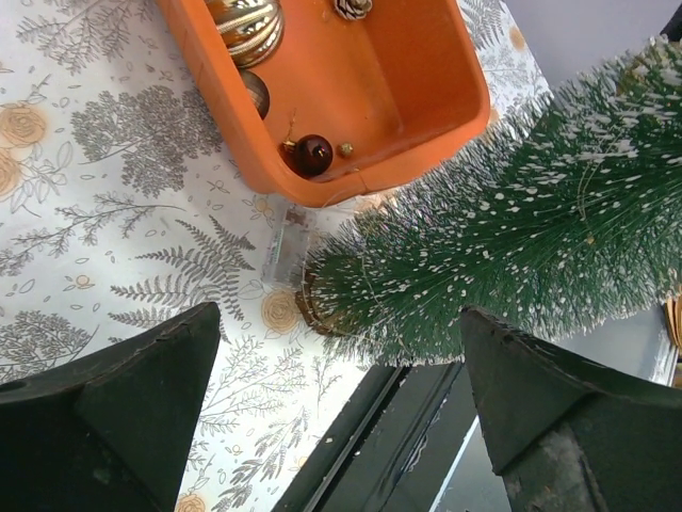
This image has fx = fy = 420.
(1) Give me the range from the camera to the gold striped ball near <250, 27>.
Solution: That's 12.6 inches.
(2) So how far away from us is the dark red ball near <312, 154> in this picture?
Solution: 14.9 inches, roughly.
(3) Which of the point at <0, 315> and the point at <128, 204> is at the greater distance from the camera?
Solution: The more distant is the point at <128, 204>.
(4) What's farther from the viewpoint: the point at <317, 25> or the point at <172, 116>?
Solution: The point at <317, 25> is deeper.
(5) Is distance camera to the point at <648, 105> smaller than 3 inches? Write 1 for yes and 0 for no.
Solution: 0
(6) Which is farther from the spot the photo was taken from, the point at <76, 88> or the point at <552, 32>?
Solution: I'd go with the point at <552, 32>.
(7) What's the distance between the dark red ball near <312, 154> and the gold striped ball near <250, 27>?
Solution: It's about 4.4 inches.
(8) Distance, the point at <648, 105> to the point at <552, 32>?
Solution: That's roughly 27.9 inches.
